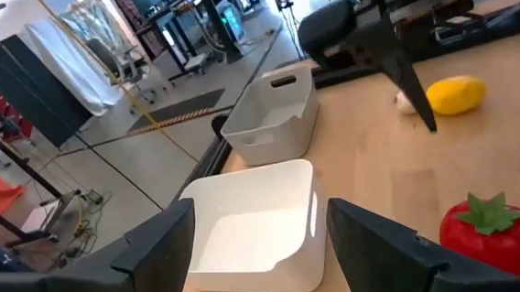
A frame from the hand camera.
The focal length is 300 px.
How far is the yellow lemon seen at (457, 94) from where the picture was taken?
38.7 cm.
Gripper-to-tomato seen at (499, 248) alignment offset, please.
Right: 18.4 cm, down: 8.0 cm.
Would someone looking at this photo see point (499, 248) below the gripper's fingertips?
Yes.
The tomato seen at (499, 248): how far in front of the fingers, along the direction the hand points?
8.9 cm.
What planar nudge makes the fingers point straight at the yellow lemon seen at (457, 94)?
Right: 27.7 cm, up: 0.8 cm.
